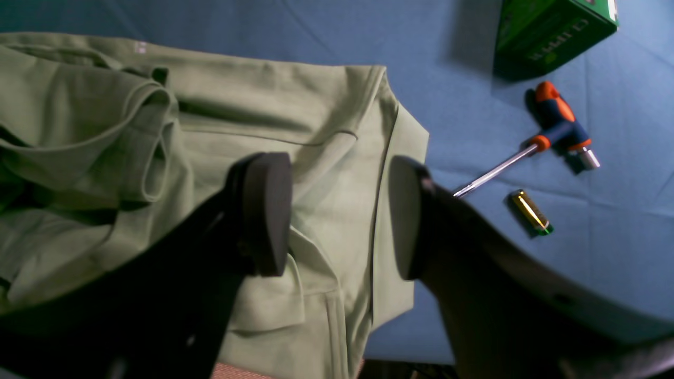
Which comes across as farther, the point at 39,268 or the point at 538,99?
the point at 538,99

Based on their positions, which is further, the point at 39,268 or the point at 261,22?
the point at 261,22

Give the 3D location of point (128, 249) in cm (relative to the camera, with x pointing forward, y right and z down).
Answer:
(18.2, -13.3, 3.8)

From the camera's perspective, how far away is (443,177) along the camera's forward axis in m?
0.268

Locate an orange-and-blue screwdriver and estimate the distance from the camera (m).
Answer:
(558, 129), 0.294 m

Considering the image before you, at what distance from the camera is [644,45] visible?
0.388 metres

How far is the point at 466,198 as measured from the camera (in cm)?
27.0

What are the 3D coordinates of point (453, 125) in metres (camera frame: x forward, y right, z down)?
(0.282, 0.113, -0.063)

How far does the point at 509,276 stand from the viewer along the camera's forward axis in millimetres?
56

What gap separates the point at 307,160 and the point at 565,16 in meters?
0.273

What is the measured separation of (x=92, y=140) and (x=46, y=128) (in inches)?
1.99

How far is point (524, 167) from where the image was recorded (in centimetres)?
29.4

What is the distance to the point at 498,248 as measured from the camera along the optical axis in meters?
0.064

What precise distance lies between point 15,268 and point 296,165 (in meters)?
0.184

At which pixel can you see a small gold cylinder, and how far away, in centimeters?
(529, 211), 27.3 centimeters

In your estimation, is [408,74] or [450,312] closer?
[450,312]

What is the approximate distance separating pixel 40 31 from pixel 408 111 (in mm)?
300

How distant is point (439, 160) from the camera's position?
10.62 inches

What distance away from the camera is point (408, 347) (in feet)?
0.755
